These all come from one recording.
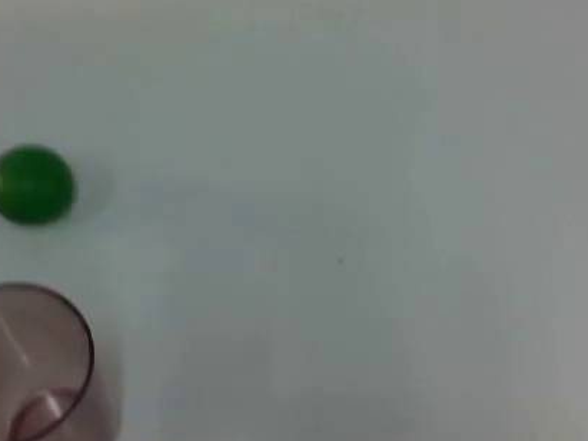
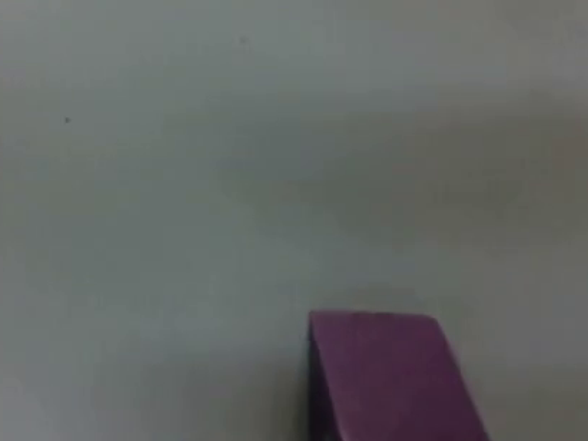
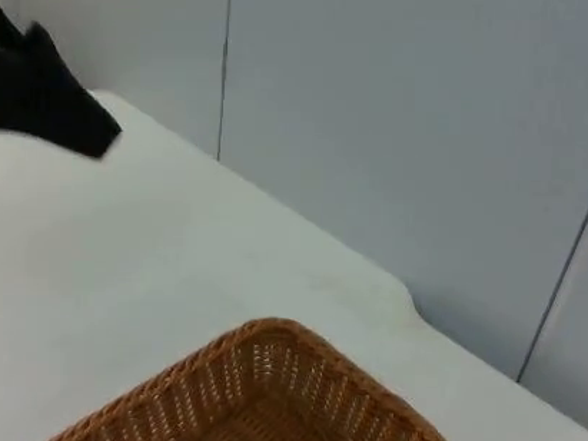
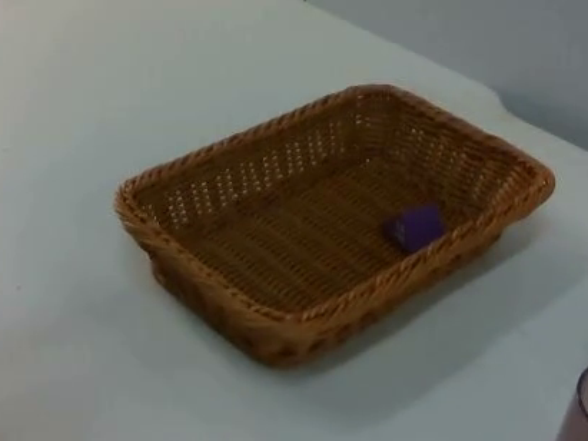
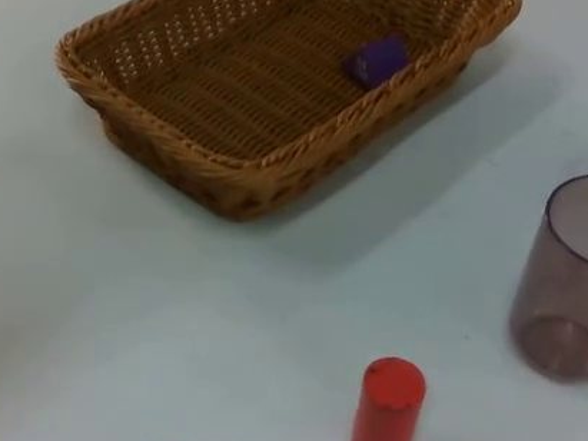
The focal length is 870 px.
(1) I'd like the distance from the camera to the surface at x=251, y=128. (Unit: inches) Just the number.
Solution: 24
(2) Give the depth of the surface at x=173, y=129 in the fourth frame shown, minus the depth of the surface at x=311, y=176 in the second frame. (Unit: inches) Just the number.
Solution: 24
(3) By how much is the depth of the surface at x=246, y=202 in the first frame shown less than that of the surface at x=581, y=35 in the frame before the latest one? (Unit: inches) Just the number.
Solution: 14
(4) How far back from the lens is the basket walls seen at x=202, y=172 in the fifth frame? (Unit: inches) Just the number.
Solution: 20
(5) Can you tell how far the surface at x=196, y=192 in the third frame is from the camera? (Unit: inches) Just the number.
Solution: 37
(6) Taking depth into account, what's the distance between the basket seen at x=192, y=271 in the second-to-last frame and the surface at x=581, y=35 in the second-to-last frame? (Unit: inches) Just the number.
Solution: 19
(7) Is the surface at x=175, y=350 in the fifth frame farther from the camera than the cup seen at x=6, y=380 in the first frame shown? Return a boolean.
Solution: True
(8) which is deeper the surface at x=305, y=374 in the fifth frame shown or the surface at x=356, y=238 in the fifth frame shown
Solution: surface at x=356, y=238 in the fifth frame shown
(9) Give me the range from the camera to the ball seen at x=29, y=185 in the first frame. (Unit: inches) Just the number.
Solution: 18
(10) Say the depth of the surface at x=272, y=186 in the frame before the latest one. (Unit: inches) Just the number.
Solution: 28
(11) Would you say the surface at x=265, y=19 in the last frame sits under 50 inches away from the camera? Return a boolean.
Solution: True
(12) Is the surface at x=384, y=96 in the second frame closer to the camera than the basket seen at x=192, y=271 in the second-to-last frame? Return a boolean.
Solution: True
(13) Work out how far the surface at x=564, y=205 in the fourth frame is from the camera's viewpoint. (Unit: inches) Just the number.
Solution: 30
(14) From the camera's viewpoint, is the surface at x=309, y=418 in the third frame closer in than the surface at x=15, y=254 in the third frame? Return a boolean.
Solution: True
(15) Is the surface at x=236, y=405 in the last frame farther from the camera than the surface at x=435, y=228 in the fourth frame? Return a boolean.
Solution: False
